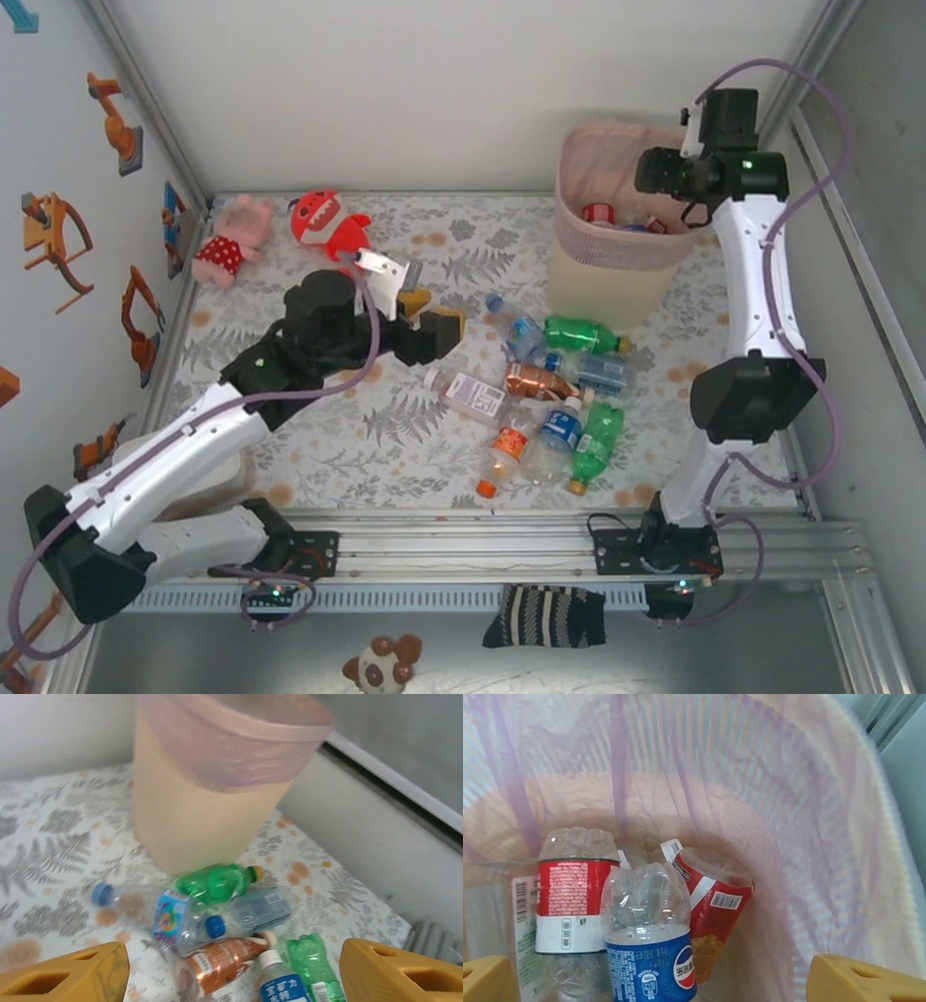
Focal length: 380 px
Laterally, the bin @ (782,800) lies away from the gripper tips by 6.5 centimetres right.
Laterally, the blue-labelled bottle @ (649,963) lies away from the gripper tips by 0.6 centimetres left.
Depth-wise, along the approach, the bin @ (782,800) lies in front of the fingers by 11.9 centimetres.
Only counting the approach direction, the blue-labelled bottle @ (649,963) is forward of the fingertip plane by 9.9 centimetres.
